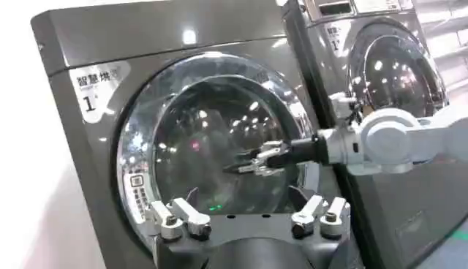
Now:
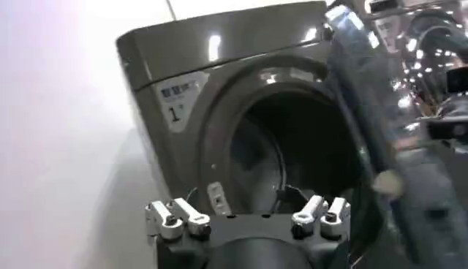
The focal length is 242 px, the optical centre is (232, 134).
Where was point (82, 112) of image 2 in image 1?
[31, 94]
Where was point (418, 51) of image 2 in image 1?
[365, 58]
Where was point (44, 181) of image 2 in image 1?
out of view
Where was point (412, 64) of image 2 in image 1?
[358, 72]
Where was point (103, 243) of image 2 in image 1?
[45, 230]
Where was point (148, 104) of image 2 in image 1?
[61, 90]
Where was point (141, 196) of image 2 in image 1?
hidden
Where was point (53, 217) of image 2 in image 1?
out of view
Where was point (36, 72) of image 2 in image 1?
out of view
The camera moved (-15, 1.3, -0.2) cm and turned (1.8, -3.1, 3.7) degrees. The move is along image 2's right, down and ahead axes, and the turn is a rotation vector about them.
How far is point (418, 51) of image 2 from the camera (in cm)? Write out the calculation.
Match in image 1: (365, 58)
Lens distortion: small
With the camera's turn undone = (365, 58) rotated by (-1.8, 3.1, -3.7) degrees = (376, 55)
Shift in x = 376 - 418 = -42 px
Pixels from centre = 376 - 232 = 144 px
Depth = (focal length * move right - pixels from centre * move ahead) / shift = (242 * (-15) - 144 * (-0.2)) / (-42) = (-3630 - (-28.8)) / (-42) = -3601.2 / (-42) = 85.7 cm
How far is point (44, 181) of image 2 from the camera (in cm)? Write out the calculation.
Match in image 1: out of view, so can't triangulate
Depth: about 104.0 cm
